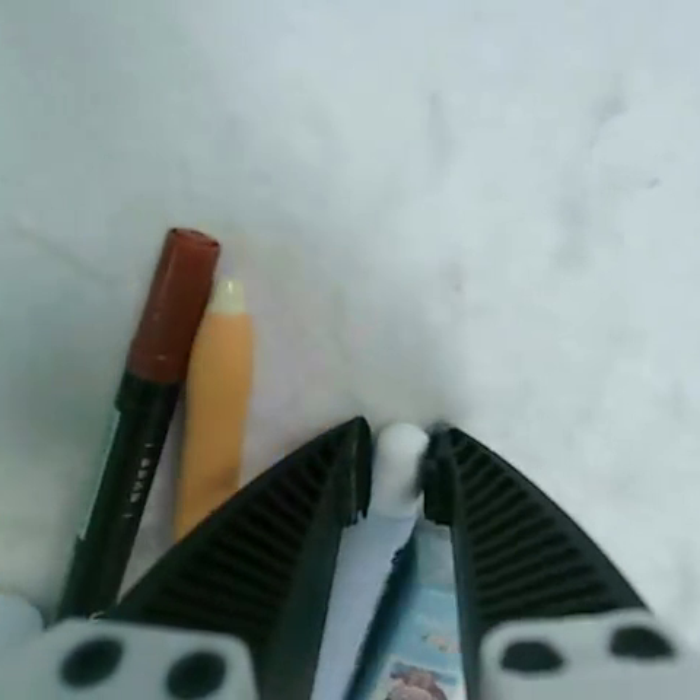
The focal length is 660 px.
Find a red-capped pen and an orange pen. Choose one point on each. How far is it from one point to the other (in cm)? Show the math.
Red-capped pen: at (166, 312), depth: about 12.0 cm
Orange pen: at (210, 407), depth: about 12.6 cm
Gap across the image: about 1.9 cm
Depth gap = 12.6 - 12.0 = 0.6 cm
Straight-line distance = sqrt(gap across the image^2 + depth gap^2) = sqrt(1.9^2 + 0.6^2) = 2.0 cm
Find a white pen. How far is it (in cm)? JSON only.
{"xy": [401, 461], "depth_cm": 13.3}
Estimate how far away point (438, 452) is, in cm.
12.5
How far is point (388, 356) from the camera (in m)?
0.134
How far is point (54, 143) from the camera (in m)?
0.116
